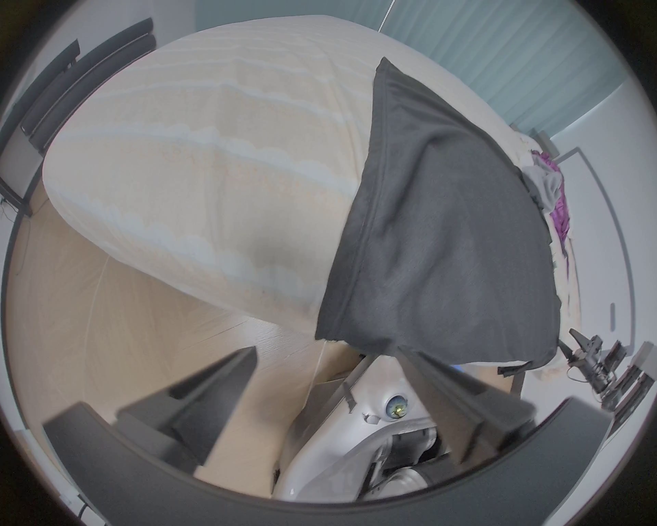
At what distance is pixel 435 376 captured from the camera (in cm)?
6.4

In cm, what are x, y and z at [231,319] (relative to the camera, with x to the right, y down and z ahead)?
(-26.8, 15.7, 44.6)

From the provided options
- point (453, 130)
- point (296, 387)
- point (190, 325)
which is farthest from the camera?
point (296, 387)

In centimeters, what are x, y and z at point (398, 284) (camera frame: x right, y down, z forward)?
(4.4, 1.3, 10.7)

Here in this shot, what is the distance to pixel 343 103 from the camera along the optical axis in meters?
0.14

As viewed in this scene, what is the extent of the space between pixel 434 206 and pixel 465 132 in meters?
0.24

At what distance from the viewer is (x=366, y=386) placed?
26.8 cm

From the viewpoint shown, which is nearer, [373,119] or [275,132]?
[275,132]

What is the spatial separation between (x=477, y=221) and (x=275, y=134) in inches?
8.15

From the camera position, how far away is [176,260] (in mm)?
90

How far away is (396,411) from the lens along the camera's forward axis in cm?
23.0

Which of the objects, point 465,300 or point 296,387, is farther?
point 296,387

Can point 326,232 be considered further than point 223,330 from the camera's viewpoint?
No

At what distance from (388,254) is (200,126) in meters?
0.17

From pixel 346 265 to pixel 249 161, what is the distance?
9.2 centimetres

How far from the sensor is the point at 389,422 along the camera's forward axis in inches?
8.82

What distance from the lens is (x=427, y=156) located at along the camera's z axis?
14.9cm

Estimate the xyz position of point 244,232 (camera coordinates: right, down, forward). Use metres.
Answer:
(-0.047, -0.017, 0.094)

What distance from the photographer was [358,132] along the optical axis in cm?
13.6

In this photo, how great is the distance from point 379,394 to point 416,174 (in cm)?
31.9

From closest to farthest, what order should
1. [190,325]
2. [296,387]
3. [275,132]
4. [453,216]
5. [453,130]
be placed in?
1. [275,132]
2. [453,216]
3. [453,130]
4. [190,325]
5. [296,387]

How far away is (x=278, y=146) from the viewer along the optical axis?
0.11m

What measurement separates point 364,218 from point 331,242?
28 mm
